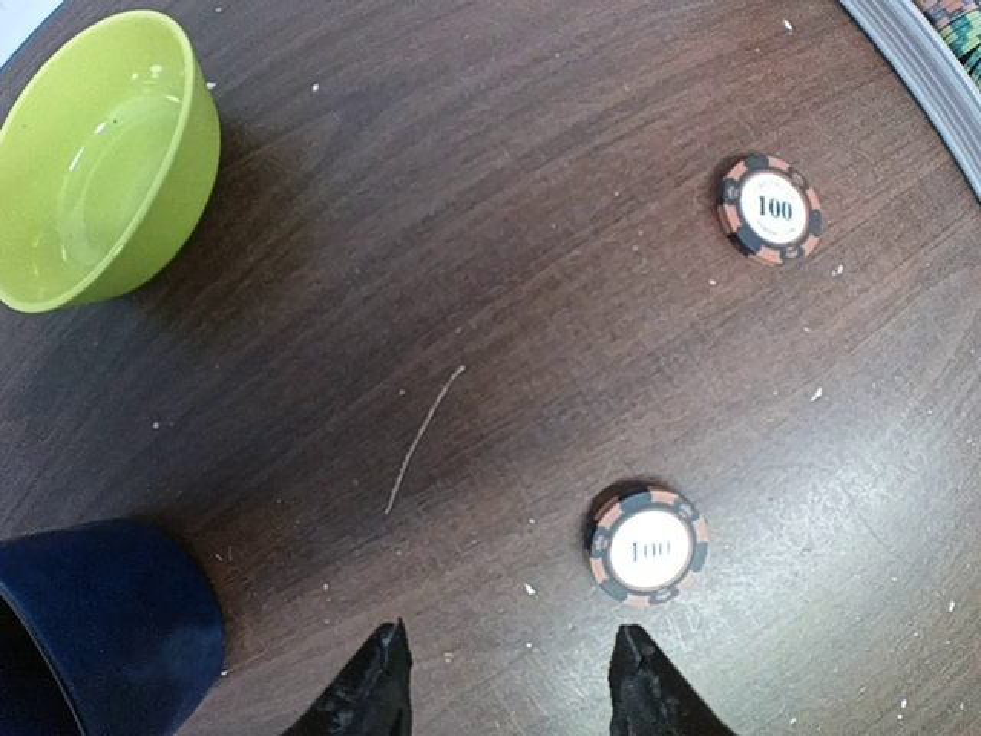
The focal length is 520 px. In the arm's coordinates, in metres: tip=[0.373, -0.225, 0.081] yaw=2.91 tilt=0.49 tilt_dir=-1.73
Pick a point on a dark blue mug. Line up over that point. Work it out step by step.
Dark blue mug: at (111, 617)
Going straight down, the gripper lands at: (517, 557)
Offset right in the image ≈ -0.115 m
Offset up in the image ≈ -0.014 m
Image right, in the arm's axes = (cos(yaw), sin(yaw)) = (cos(2.91), sin(2.91)) = (-0.973, 0.230)
Image up, in the arm's axes = (-sin(yaw), cos(yaw)) = (-0.230, -0.973)
Move = offset right × image right + offset up × image up = -0.115 × (-0.973, 0.230) + (-0.014) × (-0.230, -0.973) = (0.115, -0.013) m
New position = tip + move = (0.373, -0.225) + (0.115, -0.013) = (0.488, -0.238) m
Distance to move = √(0.115² + (-0.013)²) = 0.116 m
Lined up to begin with (within 0.02 m)? 0.116 ≥ 0.02, so no
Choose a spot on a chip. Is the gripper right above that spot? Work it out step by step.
Chip: at (646, 535)
Going straight down, the gripper lands at: (517, 557)
Offset right in the image ≈ 0.041 m
Offset up in the image ≈ 0.008 m
Image right, in the arm's axes = (cos(yaw), sin(yaw)) = (cos(2.91), sin(2.91)) = (-0.973, 0.230)
Image up, in the arm's axes = (-sin(yaw), cos(yaw)) = (-0.230, -0.973)
Move = offset right × image right + offset up × image up = 0.041 × (-0.973, 0.230) + 0.008 × (-0.230, -0.973) = (-0.042, 0.002) m
New position = tip + move = (0.373, -0.225) + (-0.042, 0.002) = (0.331, -0.223) m
Distance to move = √((-0.042)² + 0.002²) = 0.042 m
Lined up (within 0.02 m)? 0.042 ≥ 0.02, so no
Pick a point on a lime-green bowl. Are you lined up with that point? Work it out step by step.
Lime-green bowl: at (111, 138)
Going straight down, the gripper lands at: (517, 557)
Offset right in the image ≈ -0.170 m
Offset up in the image ≈ 0.158 m
Image right, in the arm's axes = (cos(yaw), sin(yaw)) = (cos(2.91), sin(2.91)) = (-0.973, 0.230)
Image up, in the arm's axes = (-sin(yaw), cos(yaw)) = (-0.230, -0.973)
Move = offset right × image right + offset up × image up = -0.170 × (-0.973, 0.230) + 0.158 × (-0.230, -0.973) = (0.129, -0.193) m
New position = tip + move = (0.373, -0.225) + (0.129, -0.193) = (0.502, -0.418) m
Distance to move = √(0.129² + (-0.193)²) = 0.232 m
Lined up (within 0.02 m)? 0.232 ≥ 0.02, so no
